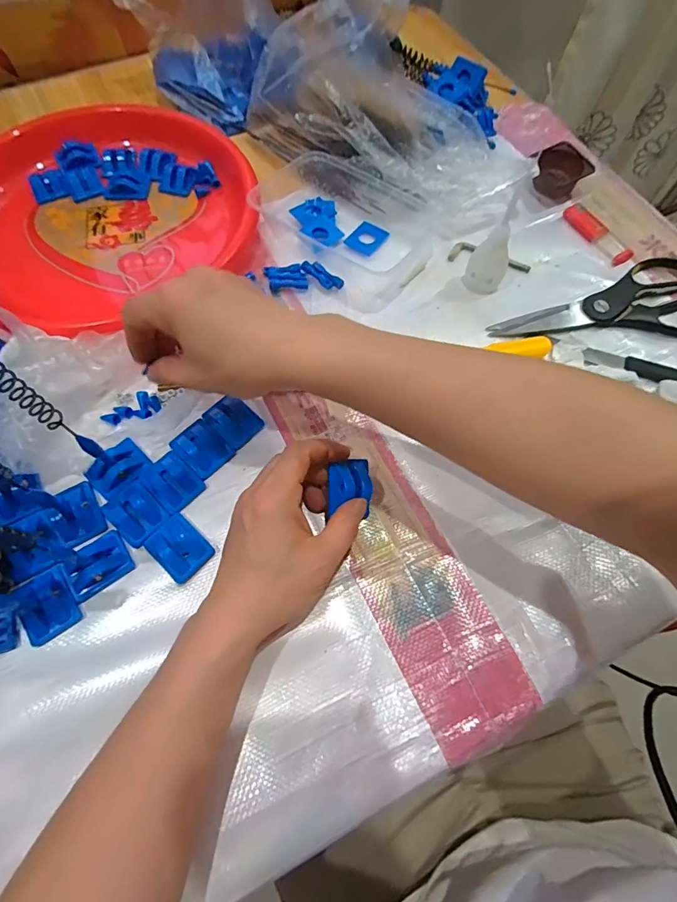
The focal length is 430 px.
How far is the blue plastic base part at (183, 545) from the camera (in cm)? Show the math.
Edges: (159, 526), (200, 569)
True span ≈ 4.3 cm
Span in pixels = √((200 - 159)² + (569 - 526)²) = 59 px
Distance from the camera = focal length · true span / span in pixels = 430 · 4.3 / 59 = 31.3 cm
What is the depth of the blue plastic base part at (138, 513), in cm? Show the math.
Edges: (115, 528), (166, 484)
True span ≈ 5.0 cm
Span in pixels = √((166 - 115)² + (528 - 484)²) = 67 px
Distance from the camera = focal length · true span / span in pixels = 430 · 5.0 / 67 = 32.1 cm
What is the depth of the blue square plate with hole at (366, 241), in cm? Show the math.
Edges: (353, 251), (378, 226)
True span ≈ 3.6 cm
Span in pixels = √((378 - 353)² + (251 - 226)²) = 35 px
Distance from the camera = focal length · true span / span in pixels = 430 · 3.6 / 35 = 44.2 cm
